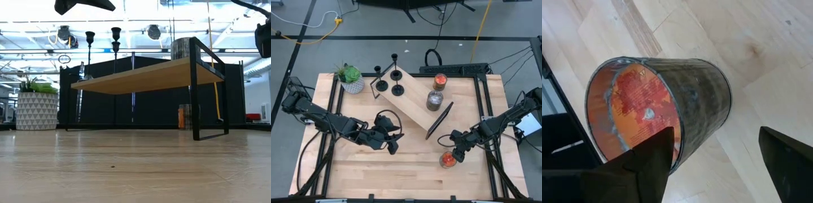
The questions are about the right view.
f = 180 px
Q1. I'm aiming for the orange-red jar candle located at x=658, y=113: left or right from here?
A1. left

